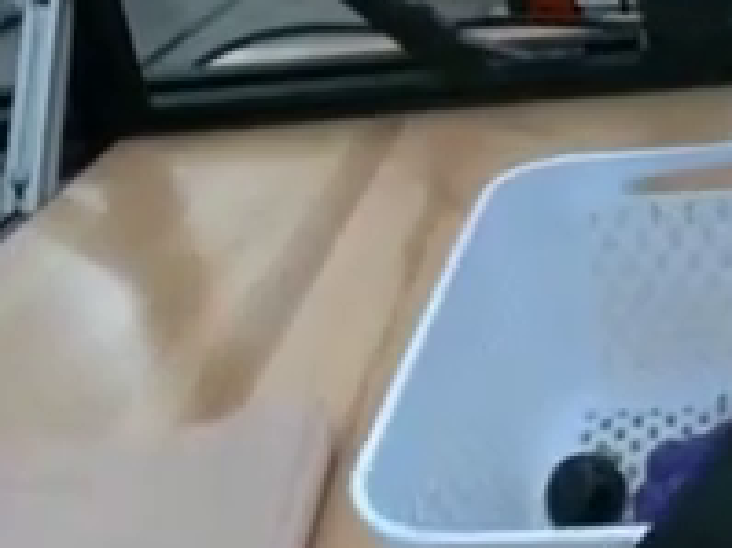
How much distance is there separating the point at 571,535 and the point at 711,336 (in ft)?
0.651

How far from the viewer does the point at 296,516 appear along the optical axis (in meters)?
0.390

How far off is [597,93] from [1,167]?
36.1 centimetres

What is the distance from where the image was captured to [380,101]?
774mm

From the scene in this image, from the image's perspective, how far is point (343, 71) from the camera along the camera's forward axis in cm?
80.1

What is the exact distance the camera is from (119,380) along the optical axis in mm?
518

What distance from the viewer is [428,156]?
0.693 meters

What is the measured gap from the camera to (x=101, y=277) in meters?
0.618

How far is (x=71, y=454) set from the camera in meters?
0.457

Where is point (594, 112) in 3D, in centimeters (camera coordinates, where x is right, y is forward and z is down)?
(13.8, 71.1, -9.8)

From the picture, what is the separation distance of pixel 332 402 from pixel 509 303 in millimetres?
116

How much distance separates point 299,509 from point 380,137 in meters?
0.378

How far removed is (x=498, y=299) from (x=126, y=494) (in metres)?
0.147

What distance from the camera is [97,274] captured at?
624mm

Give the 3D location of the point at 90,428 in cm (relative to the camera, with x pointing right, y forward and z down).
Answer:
(-9.9, 48.5, 5.8)

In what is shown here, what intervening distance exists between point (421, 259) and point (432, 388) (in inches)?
10.80

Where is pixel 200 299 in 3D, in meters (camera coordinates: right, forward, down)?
(-0.070, 0.574, 0.011)

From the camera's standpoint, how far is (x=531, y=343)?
38.5 centimetres
